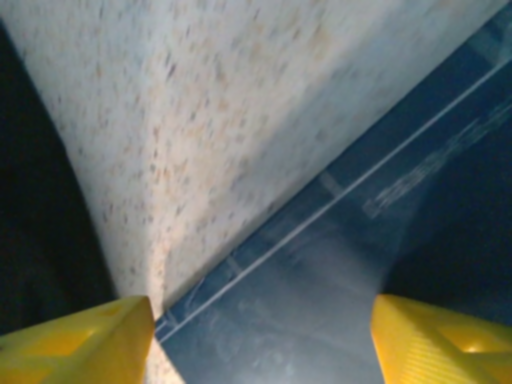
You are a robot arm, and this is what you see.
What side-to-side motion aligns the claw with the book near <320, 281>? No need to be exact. right: 20 mm
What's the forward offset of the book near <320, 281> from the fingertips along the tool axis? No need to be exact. 16 mm
